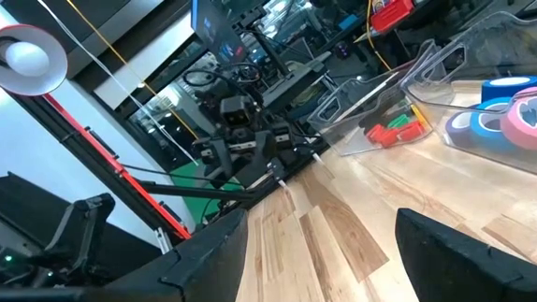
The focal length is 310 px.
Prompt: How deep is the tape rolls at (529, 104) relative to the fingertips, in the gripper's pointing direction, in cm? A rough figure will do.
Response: About 22cm.

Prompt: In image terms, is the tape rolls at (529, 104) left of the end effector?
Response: No.

